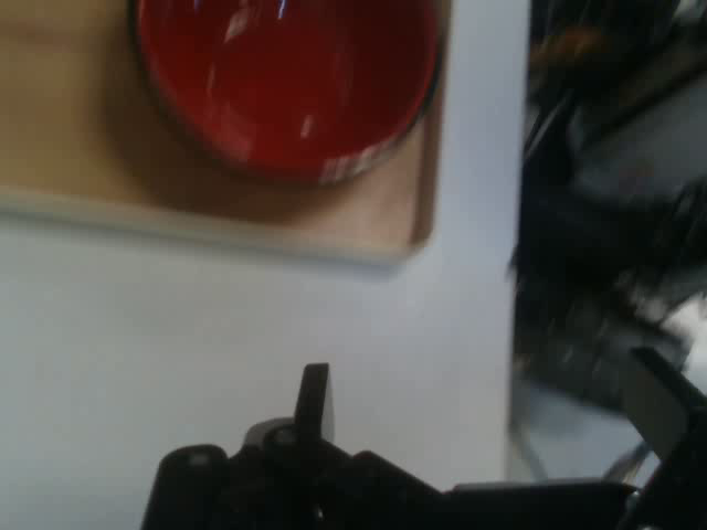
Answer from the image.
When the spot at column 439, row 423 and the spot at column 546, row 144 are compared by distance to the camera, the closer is the spot at column 439, row 423.
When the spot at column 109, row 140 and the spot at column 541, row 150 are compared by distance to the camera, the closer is the spot at column 109, row 140.
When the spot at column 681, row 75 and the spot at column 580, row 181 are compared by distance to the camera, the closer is the spot at column 681, row 75.
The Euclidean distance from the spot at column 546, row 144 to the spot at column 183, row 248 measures 51 centimetres.
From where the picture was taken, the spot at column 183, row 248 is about 36 centimetres away.
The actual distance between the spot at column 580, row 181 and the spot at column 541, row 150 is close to 6 centimetres.
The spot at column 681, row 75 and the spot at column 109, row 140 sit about 47 centimetres from each other.
